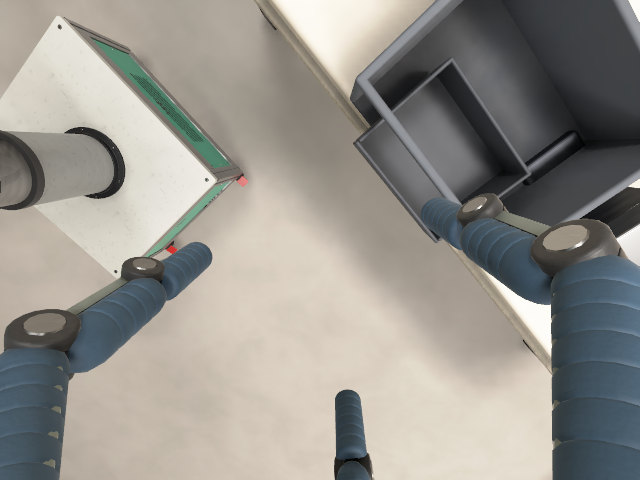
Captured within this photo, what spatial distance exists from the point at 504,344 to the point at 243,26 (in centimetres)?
163.6

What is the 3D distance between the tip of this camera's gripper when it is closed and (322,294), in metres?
1.148

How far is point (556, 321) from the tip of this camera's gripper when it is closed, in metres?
0.117

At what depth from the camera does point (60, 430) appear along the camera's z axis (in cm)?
6.3

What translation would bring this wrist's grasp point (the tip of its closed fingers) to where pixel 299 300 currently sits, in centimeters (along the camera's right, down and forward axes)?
(-9.4, 23.6, 114.3)

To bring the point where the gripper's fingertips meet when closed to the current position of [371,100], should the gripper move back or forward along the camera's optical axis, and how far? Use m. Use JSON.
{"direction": "forward", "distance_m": 0.079}

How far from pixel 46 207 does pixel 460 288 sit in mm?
1491

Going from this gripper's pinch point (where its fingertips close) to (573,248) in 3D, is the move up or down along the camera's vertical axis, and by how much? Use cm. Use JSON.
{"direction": "up", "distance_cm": 2.9}

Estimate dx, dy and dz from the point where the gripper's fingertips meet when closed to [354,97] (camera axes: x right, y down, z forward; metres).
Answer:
(0.032, -0.177, 0.140)

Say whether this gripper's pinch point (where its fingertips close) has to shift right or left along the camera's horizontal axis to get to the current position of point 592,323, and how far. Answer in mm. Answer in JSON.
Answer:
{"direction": "right", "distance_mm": 42}

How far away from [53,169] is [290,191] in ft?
2.280

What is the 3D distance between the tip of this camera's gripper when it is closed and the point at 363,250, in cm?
107.2

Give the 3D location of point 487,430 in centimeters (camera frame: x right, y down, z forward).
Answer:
(83.5, 94.9, 147.9)

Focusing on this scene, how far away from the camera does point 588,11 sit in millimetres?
236

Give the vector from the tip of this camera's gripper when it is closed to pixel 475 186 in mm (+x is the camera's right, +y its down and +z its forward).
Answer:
(178, -93, 183)

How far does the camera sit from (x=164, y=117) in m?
0.841

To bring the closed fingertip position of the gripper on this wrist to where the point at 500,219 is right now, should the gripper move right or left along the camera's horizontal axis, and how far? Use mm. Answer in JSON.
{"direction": "right", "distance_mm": 55}

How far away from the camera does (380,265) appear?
1238mm

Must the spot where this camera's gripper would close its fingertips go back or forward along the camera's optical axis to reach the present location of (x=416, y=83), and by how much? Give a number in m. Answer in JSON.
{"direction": "forward", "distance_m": 0.163}

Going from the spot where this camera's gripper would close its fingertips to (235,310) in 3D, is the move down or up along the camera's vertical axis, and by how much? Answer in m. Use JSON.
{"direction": "down", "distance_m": 0.287}
